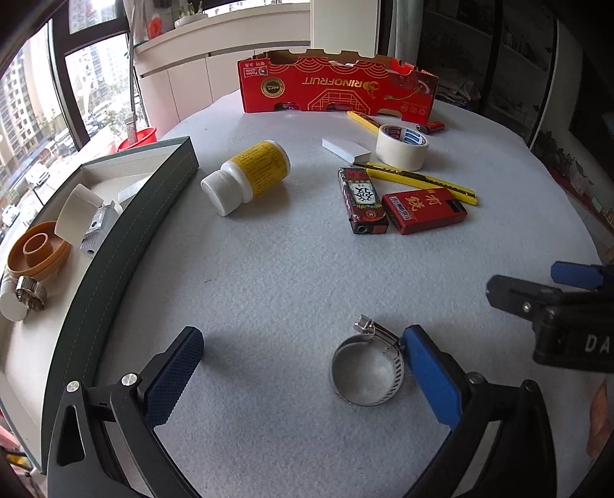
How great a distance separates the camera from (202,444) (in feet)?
0.260

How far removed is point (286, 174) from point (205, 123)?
227 millimetres

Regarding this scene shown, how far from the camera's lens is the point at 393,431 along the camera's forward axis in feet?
0.272

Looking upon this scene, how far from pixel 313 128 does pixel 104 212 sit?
24.5cm

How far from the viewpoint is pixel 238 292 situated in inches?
5.06

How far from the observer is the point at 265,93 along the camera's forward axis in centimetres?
27.5

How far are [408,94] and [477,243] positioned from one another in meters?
0.253

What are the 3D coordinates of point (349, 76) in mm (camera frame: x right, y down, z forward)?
(66, -256, 245)

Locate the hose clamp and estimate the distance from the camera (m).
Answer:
[368,370], 0.102 m

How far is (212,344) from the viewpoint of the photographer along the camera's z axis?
0.363 feet

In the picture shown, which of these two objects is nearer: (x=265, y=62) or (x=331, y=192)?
(x=331, y=192)

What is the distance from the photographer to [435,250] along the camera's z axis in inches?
5.68

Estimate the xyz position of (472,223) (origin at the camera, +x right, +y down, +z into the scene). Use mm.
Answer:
(146, -33, 161)

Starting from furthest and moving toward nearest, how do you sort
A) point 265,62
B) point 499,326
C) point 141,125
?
point 141,125 → point 265,62 → point 499,326

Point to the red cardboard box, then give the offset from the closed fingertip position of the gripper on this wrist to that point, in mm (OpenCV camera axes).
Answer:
(338, 82), offset (52, -284, 126)

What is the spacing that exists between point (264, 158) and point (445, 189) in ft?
0.492

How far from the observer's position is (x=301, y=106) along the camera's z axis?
29.4cm

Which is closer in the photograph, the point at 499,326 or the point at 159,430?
the point at 159,430

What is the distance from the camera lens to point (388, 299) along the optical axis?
12.4cm
